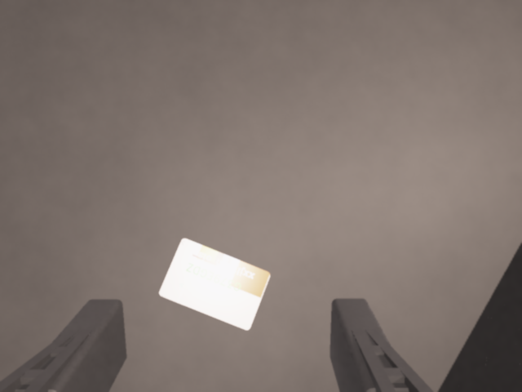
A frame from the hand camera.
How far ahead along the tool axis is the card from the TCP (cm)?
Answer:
22.9 cm
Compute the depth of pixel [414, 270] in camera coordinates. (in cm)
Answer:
39.0 cm
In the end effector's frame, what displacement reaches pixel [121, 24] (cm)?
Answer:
left by 12.3 cm / up by 14.4 cm / forward by 31.0 cm
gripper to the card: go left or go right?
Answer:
left
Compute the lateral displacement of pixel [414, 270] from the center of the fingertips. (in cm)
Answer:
right by 15.5 cm
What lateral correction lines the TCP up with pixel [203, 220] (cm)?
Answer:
left by 4.1 cm
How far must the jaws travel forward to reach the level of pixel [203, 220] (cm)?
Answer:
24.9 cm
